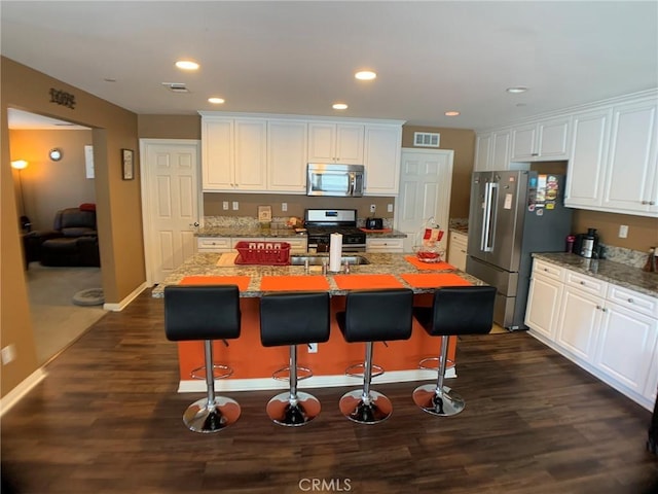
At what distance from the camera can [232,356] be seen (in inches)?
115

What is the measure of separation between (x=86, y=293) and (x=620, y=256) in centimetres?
625

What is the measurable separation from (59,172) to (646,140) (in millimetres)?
8731

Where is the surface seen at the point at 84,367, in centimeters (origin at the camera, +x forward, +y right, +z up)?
(324, -209, -103)

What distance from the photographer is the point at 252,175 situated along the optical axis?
505 centimetres

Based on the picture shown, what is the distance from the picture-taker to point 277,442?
243cm

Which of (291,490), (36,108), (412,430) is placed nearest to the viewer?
(291,490)

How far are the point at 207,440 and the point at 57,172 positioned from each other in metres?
6.95

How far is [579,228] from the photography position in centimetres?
419

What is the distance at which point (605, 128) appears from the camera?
11.4ft

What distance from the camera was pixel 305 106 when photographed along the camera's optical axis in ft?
13.9

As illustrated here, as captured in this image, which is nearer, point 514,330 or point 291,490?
point 291,490

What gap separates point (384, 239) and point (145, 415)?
350 centimetres

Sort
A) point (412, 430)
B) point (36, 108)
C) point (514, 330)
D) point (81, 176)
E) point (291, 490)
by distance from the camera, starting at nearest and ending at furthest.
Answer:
point (291, 490) → point (412, 430) → point (36, 108) → point (514, 330) → point (81, 176)

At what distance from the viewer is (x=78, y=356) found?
3.43m

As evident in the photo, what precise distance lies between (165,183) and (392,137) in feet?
10.6

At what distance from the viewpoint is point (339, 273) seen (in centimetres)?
294

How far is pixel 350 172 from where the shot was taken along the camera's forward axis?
5.14 m

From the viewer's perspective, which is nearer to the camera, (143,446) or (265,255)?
(143,446)

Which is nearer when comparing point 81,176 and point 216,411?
point 216,411

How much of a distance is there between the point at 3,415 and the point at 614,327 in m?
4.62

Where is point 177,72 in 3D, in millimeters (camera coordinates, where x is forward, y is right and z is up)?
(2969, -1188, 1366)

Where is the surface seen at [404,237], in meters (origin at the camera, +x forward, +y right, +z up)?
(5.27, 1.05, 0.14)
